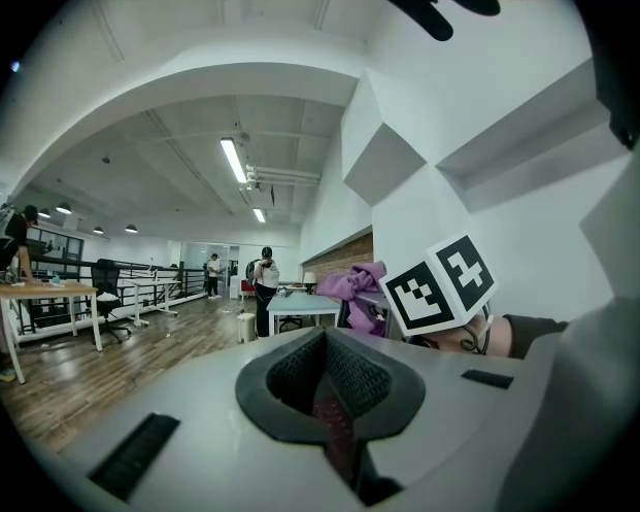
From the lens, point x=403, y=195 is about 0.56 metres away.
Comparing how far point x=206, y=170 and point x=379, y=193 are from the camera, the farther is point x=206, y=170.
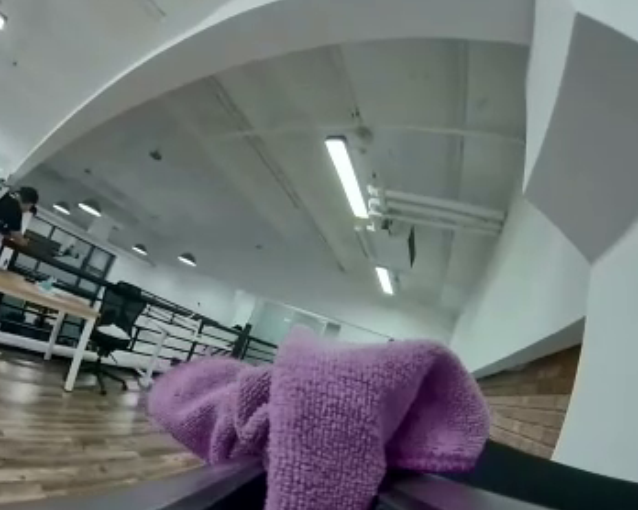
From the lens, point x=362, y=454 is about 0.06 metres away.
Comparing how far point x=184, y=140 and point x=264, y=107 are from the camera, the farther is point x=184, y=140.
